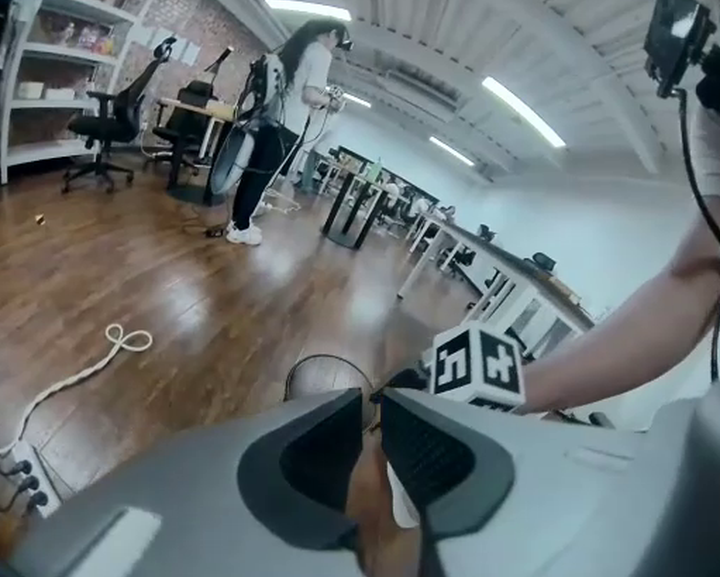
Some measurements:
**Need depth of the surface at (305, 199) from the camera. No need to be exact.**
10 feet

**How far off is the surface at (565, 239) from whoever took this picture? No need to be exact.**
6 feet

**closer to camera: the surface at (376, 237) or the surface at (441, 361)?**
The surface at (441, 361)

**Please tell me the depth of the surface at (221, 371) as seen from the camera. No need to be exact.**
2 feet

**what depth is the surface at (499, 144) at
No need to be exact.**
11 feet

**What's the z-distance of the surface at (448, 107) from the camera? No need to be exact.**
9 feet

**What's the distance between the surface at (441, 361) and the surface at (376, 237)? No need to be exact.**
10 feet

